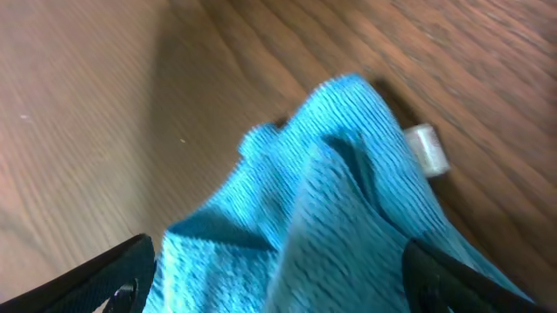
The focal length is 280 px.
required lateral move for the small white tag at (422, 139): right
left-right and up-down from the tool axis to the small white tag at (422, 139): right 6.8 cm; up 2.4 cm
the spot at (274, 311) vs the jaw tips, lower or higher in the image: lower
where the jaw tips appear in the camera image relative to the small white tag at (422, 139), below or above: below
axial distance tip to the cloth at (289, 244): 0.7 cm
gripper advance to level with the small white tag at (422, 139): 5.0 cm
